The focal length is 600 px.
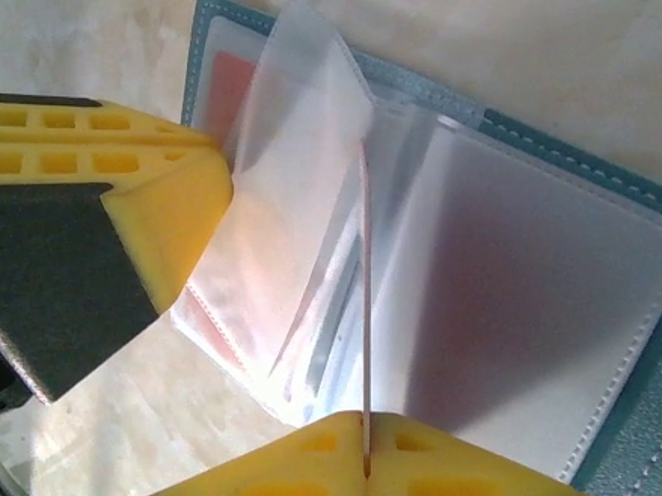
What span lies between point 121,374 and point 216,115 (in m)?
0.137

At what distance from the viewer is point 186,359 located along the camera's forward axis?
22.0 cm

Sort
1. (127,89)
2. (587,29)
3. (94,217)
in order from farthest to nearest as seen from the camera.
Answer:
(127,89)
(94,217)
(587,29)

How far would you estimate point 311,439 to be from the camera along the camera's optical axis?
8.2 cm

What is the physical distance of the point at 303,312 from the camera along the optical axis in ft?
0.523

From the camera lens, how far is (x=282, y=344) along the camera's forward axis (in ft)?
0.554

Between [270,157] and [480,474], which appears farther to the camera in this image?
[270,157]

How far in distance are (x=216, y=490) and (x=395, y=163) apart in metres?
0.084

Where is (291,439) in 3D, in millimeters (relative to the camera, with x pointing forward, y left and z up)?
(82, 5, -26)

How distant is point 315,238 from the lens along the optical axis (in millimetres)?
150

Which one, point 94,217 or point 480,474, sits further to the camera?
point 94,217

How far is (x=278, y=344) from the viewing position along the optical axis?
17.0 cm

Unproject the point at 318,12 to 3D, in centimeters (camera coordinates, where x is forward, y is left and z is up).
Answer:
(14.7, 0.3, 5.9)

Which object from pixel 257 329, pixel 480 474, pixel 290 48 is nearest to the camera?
pixel 480 474

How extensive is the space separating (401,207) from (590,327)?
0.156 feet

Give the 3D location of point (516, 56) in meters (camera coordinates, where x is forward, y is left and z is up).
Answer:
(0.113, -0.036, 0.038)

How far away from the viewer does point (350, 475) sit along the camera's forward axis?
0.234 feet

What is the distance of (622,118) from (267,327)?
0.109 meters

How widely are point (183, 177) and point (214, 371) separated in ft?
0.300

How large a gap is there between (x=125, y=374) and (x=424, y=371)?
160mm

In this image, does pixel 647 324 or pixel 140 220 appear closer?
pixel 647 324

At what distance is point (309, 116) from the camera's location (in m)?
0.146

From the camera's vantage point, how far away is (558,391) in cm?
11.8
